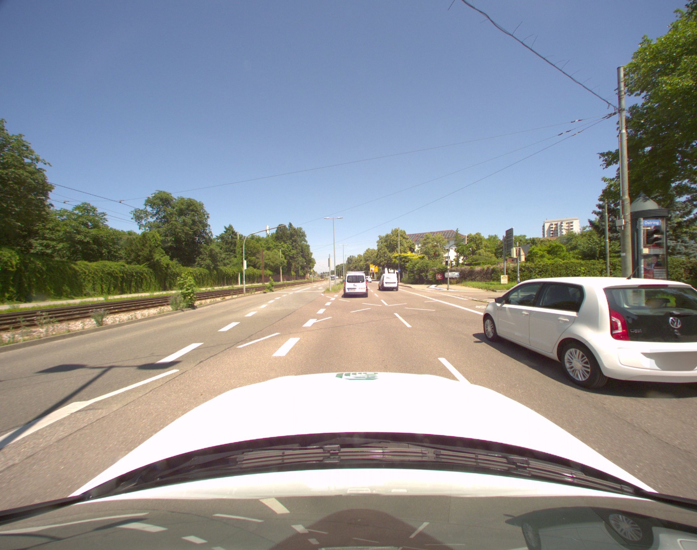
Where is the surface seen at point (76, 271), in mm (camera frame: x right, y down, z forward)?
(-22107, -184, 20820)

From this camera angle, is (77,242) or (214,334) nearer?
(214,334)

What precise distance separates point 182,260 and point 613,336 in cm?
4684

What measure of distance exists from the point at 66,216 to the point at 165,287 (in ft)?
34.5

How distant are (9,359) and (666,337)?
35.4ft

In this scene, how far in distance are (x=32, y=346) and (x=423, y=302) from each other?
14.3 metres

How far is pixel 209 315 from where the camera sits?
11048 millimetres

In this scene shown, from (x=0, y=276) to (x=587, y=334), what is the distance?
2802 centimetres

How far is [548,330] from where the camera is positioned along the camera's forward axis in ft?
13.3

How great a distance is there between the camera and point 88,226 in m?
26.3

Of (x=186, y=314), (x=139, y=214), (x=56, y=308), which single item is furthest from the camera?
(x=139, y=214)

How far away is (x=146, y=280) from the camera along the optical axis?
27.9m

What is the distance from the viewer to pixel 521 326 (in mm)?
4755

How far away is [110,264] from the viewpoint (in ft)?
77.6

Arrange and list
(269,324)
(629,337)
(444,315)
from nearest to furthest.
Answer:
(629,337), (269,324), (444,315)

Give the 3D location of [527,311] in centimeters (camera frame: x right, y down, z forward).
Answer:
(306, 67, 458)

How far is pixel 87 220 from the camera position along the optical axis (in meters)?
25.3

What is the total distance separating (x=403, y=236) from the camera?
79961 mm

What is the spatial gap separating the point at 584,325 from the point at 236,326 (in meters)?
8.41

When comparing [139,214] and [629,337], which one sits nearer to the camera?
[629,337]

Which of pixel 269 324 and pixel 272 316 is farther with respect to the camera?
pixel 272 316

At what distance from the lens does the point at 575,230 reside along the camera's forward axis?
140 feet

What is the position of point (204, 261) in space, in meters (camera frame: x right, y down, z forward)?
(-22.89, -1.82, 40.06)
